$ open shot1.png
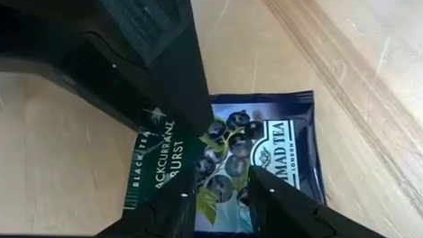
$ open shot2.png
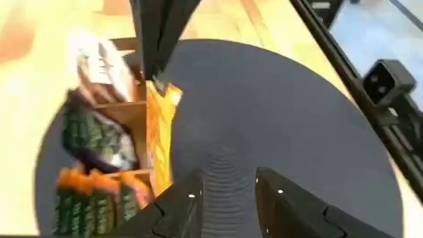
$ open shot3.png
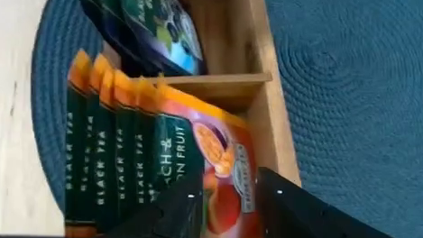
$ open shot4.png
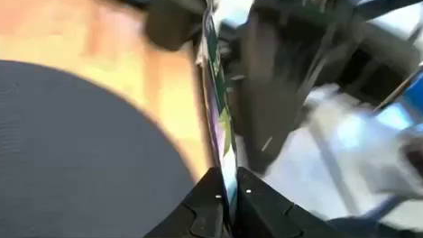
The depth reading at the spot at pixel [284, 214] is 6.9 cm.
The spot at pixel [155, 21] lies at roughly 49.5 cm from the camera.
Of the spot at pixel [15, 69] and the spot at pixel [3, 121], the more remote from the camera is the spot at pixel [15, 69].
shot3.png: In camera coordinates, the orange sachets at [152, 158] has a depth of 10.2 cm.
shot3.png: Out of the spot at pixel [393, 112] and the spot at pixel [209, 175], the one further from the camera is the spot at pixel [393, 112].
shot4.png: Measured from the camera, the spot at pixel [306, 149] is 205.1 cm away.
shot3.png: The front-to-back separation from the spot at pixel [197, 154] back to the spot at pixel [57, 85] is 6.1 cm.
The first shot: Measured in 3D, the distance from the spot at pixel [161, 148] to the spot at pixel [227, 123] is 2.8 cm.
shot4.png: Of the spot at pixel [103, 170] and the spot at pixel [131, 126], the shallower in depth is the spot at pixel [103, 170].
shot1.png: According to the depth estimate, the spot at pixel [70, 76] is 11.1 cm from the camera.
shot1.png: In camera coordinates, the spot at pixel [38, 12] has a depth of 7.5 cm.
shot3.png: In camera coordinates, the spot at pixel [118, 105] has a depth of 10.4 cm.
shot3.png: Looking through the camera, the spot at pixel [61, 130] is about 16.1 cm away.
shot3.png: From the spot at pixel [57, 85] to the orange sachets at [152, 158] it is 10.5 cm.
